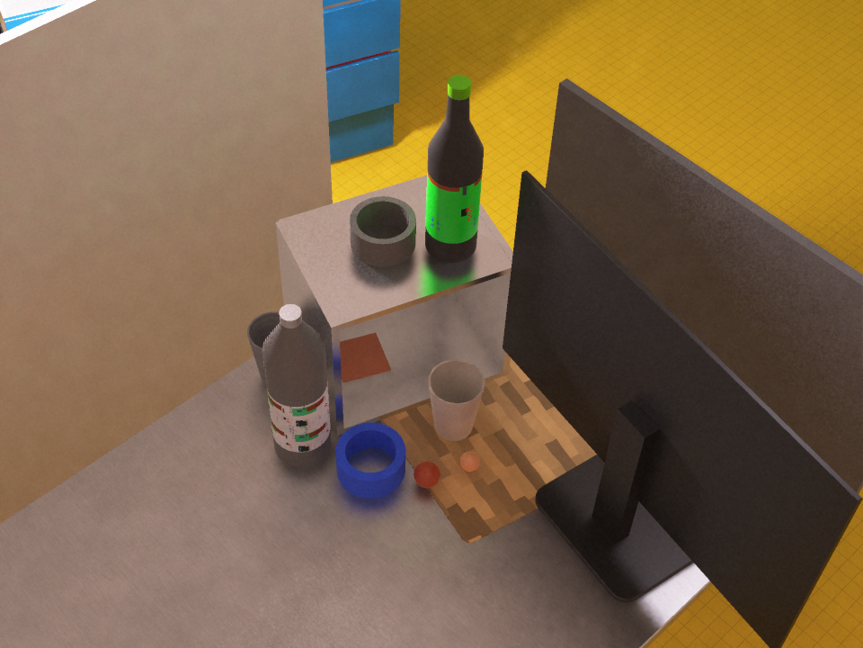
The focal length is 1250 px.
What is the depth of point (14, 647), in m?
1.70
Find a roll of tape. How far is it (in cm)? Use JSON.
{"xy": [365, 440], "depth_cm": 190.4}
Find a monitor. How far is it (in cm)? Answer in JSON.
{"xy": [662, 436], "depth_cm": 161.6}
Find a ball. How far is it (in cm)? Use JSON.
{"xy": [427, 474], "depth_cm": 184.7}
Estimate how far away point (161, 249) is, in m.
2.24
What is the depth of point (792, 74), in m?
3.48
